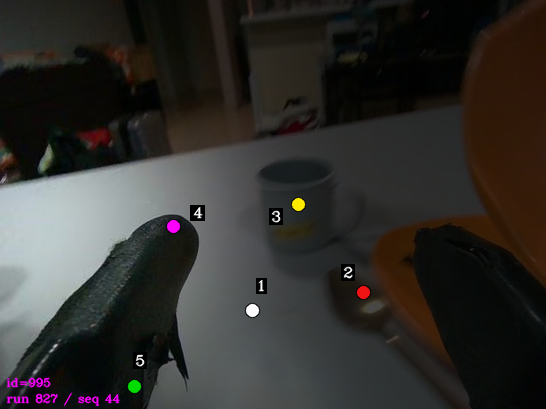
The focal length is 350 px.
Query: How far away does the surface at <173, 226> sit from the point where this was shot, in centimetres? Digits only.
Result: 8.8
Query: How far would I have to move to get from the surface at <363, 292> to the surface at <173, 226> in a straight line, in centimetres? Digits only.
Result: 23.0
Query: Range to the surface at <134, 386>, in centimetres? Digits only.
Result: 6.5
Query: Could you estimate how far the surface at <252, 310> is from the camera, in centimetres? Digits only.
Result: 30.0
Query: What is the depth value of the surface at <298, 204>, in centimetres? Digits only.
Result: 33.7
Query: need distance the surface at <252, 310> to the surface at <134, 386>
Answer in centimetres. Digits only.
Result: 24.2
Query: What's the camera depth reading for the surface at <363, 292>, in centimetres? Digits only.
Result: 28.6
